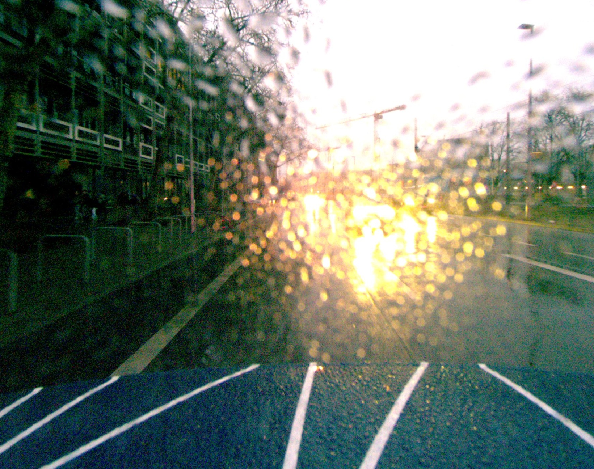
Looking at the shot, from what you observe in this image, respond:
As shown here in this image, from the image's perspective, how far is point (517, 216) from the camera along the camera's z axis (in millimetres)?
16939

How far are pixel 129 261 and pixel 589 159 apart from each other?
72.6 metres

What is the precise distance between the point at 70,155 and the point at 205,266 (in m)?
15.2

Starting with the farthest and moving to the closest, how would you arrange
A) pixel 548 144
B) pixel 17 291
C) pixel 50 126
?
1. pixel 548 144
2. pixel 50 126
3. pixel 17 291

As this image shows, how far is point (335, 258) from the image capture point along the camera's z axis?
336 inches

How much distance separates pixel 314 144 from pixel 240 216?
1416 inches

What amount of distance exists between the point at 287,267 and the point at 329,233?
628cm

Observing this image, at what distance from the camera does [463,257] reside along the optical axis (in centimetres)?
804

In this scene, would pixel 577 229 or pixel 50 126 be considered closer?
pixel 577 229

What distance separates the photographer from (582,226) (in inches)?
457

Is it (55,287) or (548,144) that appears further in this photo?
(548,144)

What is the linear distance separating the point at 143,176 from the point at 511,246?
1106 inches

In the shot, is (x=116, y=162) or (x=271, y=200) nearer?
(x=116, y=162)

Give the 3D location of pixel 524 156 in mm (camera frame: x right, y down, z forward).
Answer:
(38458, -13132, 52312)

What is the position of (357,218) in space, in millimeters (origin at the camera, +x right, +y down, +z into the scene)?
(2659, -717, 14190)

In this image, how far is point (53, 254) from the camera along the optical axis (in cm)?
1000

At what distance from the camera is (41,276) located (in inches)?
292

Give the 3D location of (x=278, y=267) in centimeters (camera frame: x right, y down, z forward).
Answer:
(-39, 75, 780)

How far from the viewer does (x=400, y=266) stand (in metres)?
7.22

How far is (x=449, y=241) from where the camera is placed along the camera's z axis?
10.4 m

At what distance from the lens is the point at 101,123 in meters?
20.7

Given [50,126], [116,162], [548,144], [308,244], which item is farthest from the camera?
[548,144]

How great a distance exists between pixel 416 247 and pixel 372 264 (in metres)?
2.55
